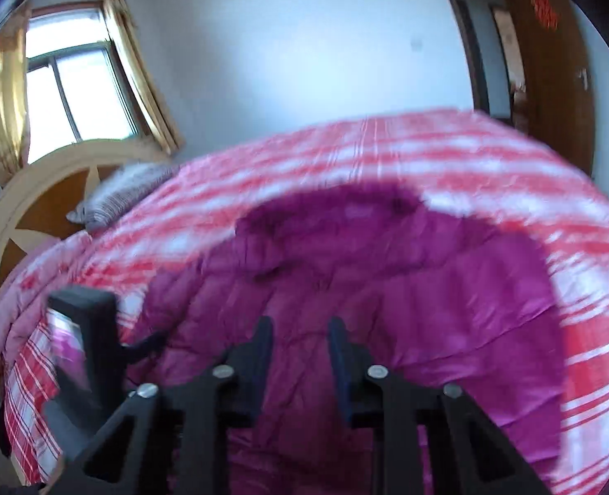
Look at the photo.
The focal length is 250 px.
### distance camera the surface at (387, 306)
around 7.8 in

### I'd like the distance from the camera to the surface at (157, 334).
around 8.7 in

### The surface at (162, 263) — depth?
around 16.8 in

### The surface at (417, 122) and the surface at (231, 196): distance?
around 27.1 in

